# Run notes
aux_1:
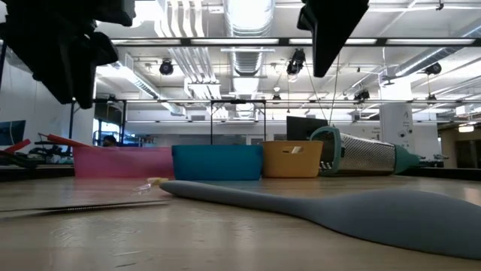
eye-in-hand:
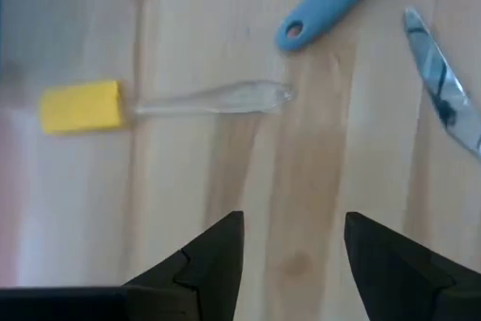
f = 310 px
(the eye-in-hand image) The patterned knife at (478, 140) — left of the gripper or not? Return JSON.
{"value": false}

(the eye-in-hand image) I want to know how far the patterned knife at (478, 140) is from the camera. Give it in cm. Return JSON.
{"value_cm": 19.1}

